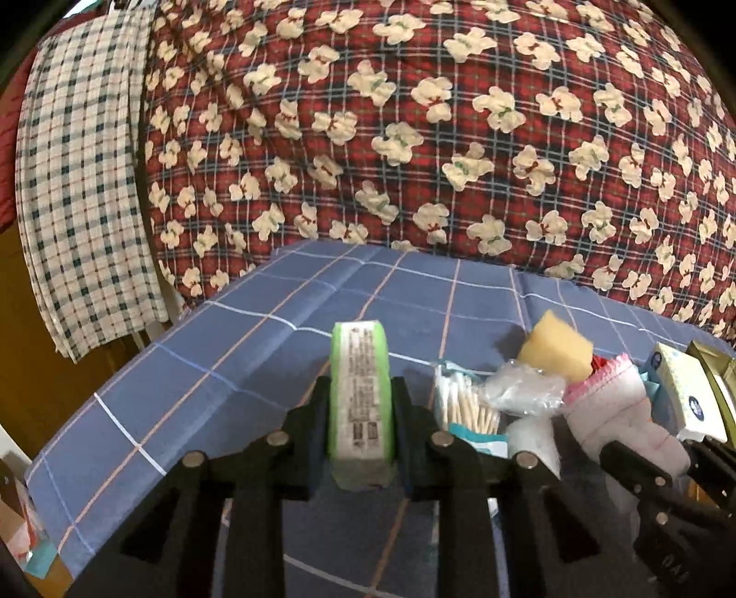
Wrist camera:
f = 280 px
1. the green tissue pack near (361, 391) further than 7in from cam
no
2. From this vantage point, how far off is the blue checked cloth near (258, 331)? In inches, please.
10.5
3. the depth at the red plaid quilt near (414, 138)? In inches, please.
13.8
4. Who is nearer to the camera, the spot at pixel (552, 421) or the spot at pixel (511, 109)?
spot at pixel (552, 421)
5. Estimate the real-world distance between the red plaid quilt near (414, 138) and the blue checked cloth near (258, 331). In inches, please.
13.4
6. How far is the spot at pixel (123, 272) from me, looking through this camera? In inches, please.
21.4
